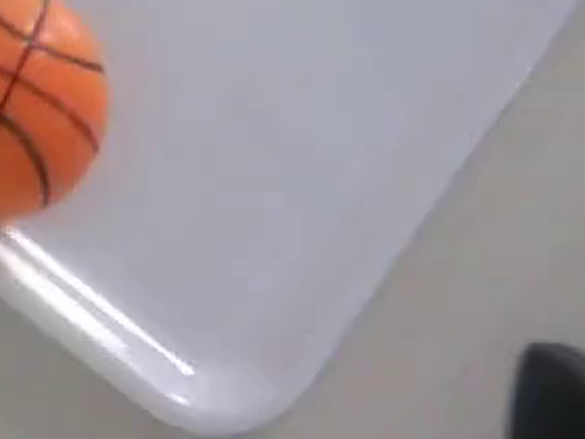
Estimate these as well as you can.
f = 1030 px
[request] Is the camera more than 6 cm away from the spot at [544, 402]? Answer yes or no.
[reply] yes
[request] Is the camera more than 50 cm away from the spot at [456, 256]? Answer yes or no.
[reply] no
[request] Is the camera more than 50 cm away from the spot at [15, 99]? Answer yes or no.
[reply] no
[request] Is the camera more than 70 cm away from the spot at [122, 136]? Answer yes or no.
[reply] no
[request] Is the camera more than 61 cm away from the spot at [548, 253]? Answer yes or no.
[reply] no
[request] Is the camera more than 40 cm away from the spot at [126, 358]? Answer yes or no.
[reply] no
